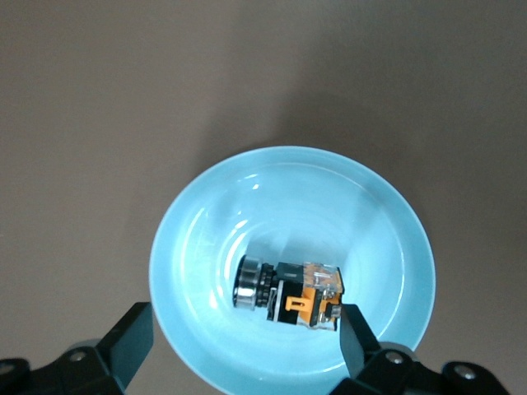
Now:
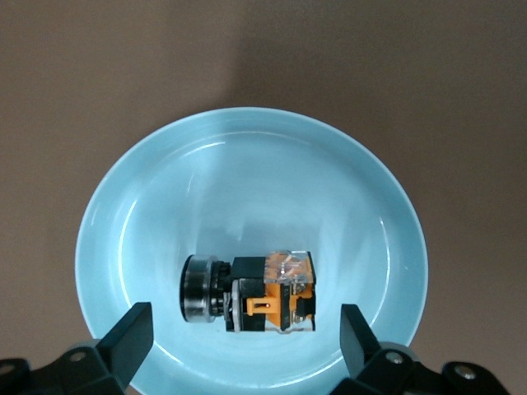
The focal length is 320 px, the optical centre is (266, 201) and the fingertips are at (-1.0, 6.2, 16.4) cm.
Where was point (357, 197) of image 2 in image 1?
[381, 225]
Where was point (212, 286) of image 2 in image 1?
[260, 283]
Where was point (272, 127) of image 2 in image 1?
[313, 160]
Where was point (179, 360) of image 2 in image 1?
[215, 340]
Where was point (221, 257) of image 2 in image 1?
[267, 260]
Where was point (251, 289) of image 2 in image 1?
[291, 289]
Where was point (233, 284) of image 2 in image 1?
[279, 283]
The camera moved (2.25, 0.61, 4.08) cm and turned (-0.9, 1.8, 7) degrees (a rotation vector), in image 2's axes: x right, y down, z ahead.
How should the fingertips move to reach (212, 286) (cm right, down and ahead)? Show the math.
In image 1: (260, 283)
Lens distortion: small
Without the rotation = (260, 283) rotated by (0.9, -1.8, -7) degrees = (260, 278)
Shift in x = 260 − 212 = 48 px
Pixels from centre = 260 − 266 = -6 px
Depth = (focal length × move right − pixels from centre × move ahead) / shift = (320 × 2.25 − (-6) × 4.08) / 48 = (720 − (-24.48)) / 48 = 744.48 / 48 = 15.5 cm
Right of the camera = (x − centre x) × depth / focal length = (212 − 266) × 15.5 / 320 = -2.6 cm
Down from the camera = (y − centre y) × depth / focal length = (286 − 201) × 15.5 / 320 = 4.1 cm
Offset = (right, down, depth) − fingertips = (-2.6, 4.1, 15.5) − (-1.0, 6.2, 16.4) = (-1.6, -2.1, -0.9) cm
Is that point where the fingertips would close? no
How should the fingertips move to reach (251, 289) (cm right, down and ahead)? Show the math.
In image 1: (291, 289)
Lens distortion: small
Without the rotation = (291, 289) rotated by (0.9, -1.8, -7) degrees = (291, 280)
Shift in x = 291 − 251 = 40 px
Pixels from centre = 291 − 266 = 25 px
Depth = (focal length × move right − pixels from centre × move ahead) / shift = (320 × 2.25 − 25 × 4.08) / 40 = (720 − 102) / 40 = 618 / 40 = 15.4 cm
Right of the camera = (x − centre x) × depth / focal length = (251 − 266) × 15.4 / 320 = -0.7 cm
Down from the camera = (y − centre y) × depth / focal length = (289 − 201) × 15.4 / 320 = 4.2 cm
Offset = (right, down, depth) − fingertips = (-0.7, 4.2, 15.4) − (-1.0, 6.2, 16.4) = (0.3, -2.0, -1.0) cm
Is that point where the fingertips would close? no
